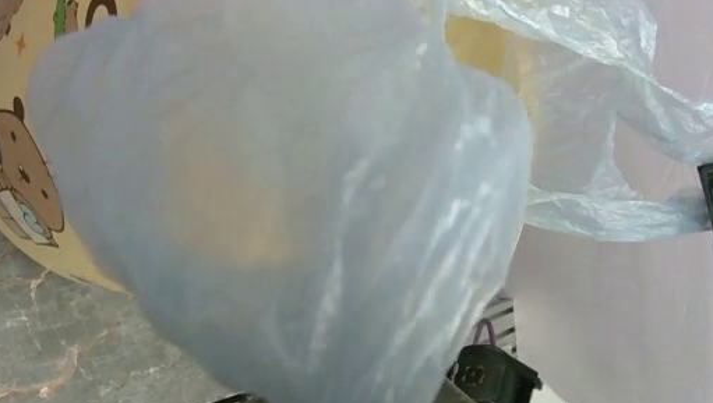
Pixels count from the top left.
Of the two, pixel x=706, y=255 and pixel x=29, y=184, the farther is pixel x=706, y=255.
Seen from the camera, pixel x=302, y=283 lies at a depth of 7.3 centimetres.
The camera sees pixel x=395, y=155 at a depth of 7.5 centimetres.
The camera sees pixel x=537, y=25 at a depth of 23.4 centimetres.
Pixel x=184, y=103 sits 9.1 centimetres from the camera.
